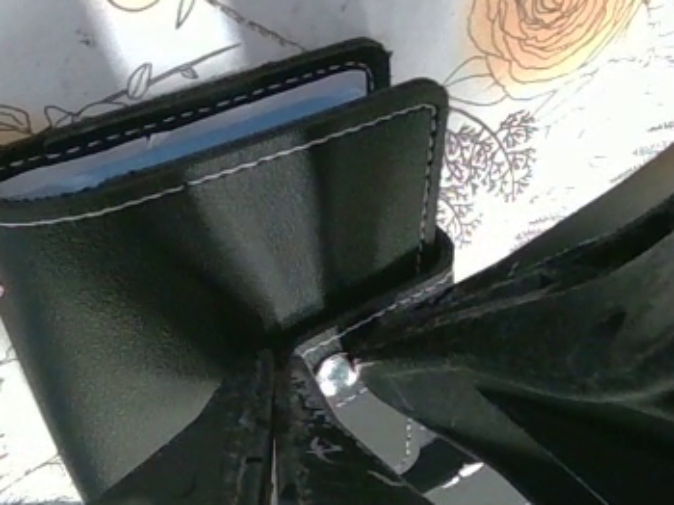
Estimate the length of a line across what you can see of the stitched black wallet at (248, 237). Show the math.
Physical span ≈ 7.6 cm
Opposite edges: (11, 335), (442, 158)
Apparent span = sqrt((442 - 11)^2 + (335 - 158)^2) = 466 px
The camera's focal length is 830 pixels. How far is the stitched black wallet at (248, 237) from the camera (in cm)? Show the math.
Distance = focal length * physical span / apparent span = 830 * 7.6 / 466 = 13.5 cm
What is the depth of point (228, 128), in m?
0.130
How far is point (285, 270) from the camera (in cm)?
13.9
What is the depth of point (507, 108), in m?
0.161
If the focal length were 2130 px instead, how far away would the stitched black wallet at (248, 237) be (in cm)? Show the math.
Distance = focal length * physical span / apparent span = 2130 * 7.6 / 466 = 34.7 cm
